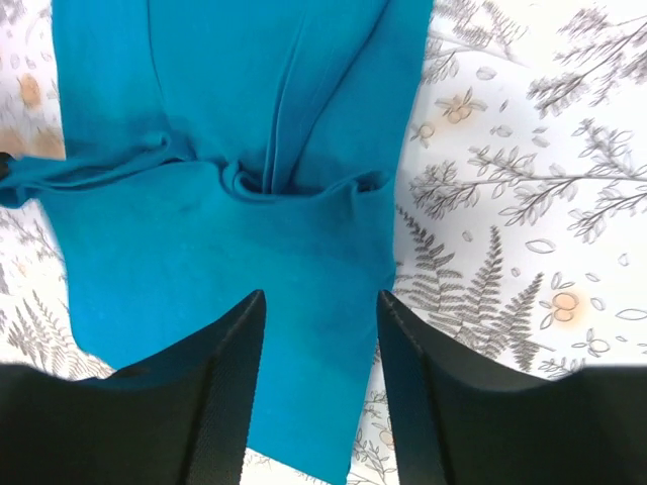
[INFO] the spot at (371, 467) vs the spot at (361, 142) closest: the spot at (361, 142)
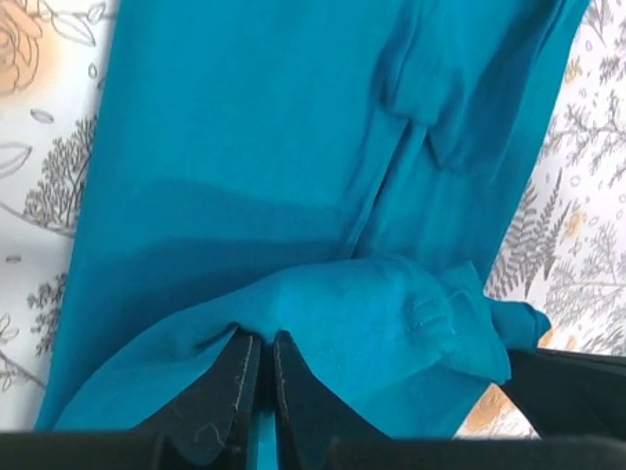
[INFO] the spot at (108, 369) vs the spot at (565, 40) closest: the spot at (108, 369)
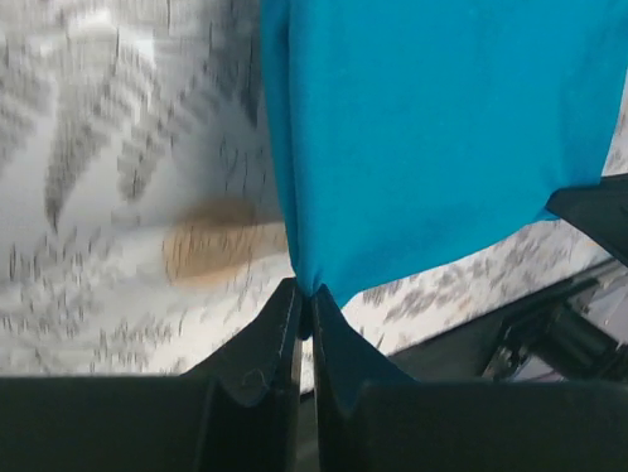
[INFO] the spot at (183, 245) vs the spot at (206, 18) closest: the spot at (206, 18)
